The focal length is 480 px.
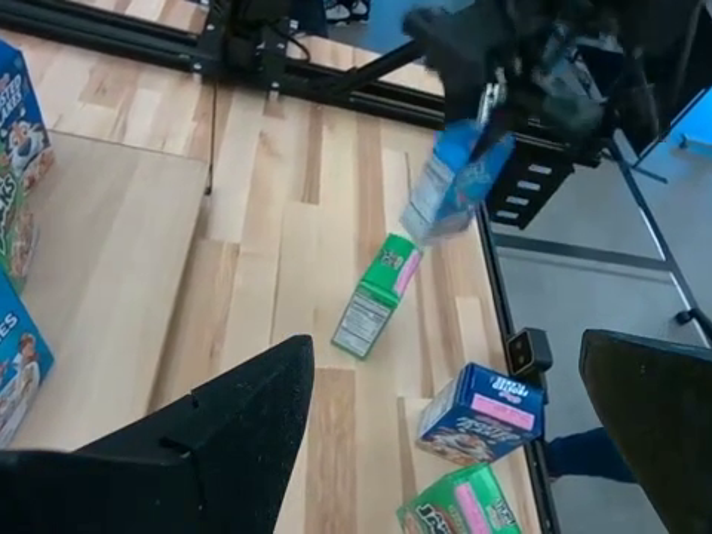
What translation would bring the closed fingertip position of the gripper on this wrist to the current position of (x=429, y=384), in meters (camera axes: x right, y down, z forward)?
(0.060, 0.109, 0.411)

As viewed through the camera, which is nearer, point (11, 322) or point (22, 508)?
point (22, 508)

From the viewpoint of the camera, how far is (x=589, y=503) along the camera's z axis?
1354 mm

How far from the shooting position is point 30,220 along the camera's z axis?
441 millimetres

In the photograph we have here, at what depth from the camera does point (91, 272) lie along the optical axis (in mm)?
452

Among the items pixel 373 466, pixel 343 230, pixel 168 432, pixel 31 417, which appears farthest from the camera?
pixel 343 230

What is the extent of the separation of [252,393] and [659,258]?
105.29 inches

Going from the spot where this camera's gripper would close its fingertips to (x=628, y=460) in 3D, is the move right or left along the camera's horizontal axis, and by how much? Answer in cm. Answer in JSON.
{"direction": "right", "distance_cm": 3.0}

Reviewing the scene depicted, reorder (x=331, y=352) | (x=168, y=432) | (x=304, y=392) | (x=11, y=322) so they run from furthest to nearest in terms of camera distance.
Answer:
(x=331, y=352) → (x=11, y=322) → (x=304, y=392) → (x=168, y=432)

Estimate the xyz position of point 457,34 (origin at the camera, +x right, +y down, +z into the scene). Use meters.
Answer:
(0.070, -0.160, 0.325)

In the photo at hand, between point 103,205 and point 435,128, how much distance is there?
51.9 cm

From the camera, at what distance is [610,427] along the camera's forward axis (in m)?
0.091

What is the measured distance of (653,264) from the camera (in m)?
2.218

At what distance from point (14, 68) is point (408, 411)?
17.99 inches

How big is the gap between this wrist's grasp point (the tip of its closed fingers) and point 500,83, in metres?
0.307

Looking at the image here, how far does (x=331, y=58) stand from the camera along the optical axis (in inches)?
32.62

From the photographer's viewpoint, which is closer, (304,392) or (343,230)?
(304,392)

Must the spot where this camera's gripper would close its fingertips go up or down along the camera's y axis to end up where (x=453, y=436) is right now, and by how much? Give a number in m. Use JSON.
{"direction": "down", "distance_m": 0.136}

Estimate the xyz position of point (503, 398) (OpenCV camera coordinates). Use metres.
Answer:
(0.124, 0.110, 0.391)

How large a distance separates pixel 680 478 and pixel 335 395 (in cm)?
43.2

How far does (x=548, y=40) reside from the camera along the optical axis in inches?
13.42

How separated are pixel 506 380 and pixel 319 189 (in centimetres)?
36.6

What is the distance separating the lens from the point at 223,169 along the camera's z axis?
625 millimetres

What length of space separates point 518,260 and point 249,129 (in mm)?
1556

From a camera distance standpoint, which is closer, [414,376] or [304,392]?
[304,392]

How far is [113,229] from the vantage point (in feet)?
1.583

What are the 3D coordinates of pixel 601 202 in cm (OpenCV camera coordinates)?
(128.9, -34.0, 240.9)
